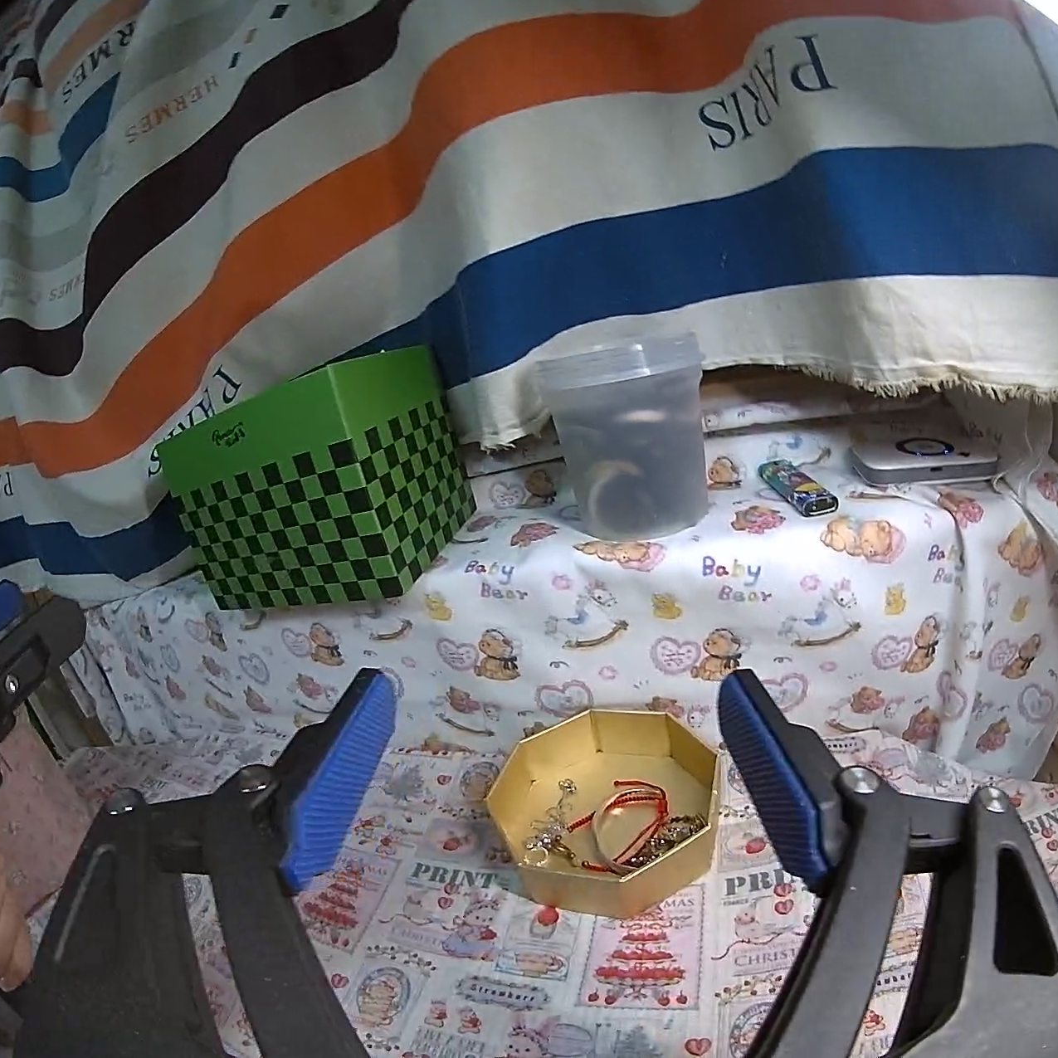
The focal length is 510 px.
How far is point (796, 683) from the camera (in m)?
0.271
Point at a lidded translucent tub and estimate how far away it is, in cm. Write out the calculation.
Position in the image: (629, 445)
Edge pixels: (611, 343), (662, 536)
Size in the image = sqrt((662 - 611)**2 + (536 - 343)**2) = 200 px
Real size ~ 10.4 cm
Distance = focal length * real size / size in the image = 510 * 10.4 / 200 = 26.5 cm
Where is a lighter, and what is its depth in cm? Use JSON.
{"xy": [799, 488], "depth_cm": 26.5}
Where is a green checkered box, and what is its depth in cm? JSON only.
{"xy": [326, 494], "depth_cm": 25.4}
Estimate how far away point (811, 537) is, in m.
0.236
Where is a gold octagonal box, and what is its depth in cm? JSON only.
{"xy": [641, 889], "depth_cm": 18.9}
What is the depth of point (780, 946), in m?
0.155
